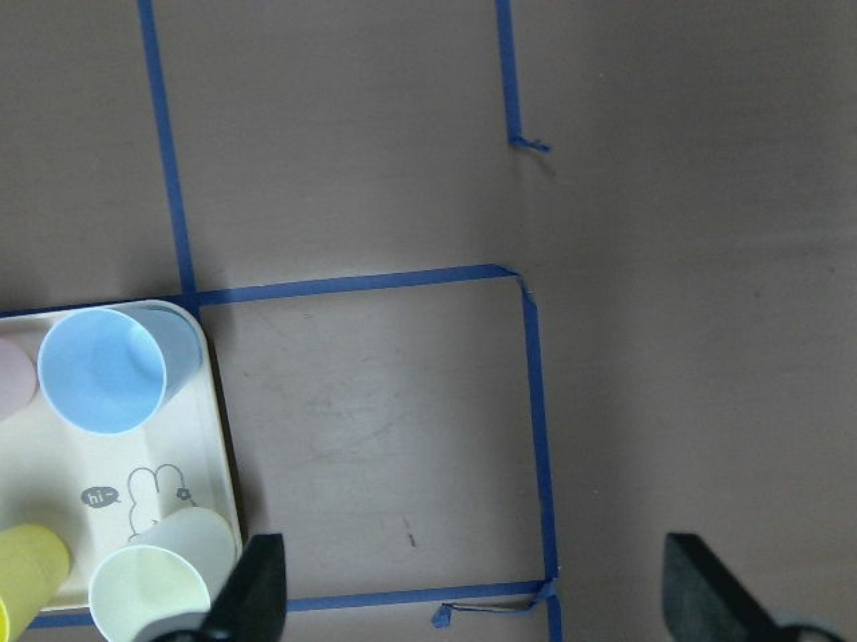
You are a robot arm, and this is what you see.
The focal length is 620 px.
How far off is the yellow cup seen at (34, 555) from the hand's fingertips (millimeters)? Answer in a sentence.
The Euclidean distance from the gripper fingertips to the yellow cup seen at (34, 555) is 412 mm.
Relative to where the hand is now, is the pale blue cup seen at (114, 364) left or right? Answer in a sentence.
Measured against the claw, the pale blue cup seen at (114, 364) lies left.
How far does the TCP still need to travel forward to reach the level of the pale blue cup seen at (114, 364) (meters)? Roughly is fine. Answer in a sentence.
The gripper's remaining advance to be level with the pale blue cup seen at (114, 364) is 0.27 m.
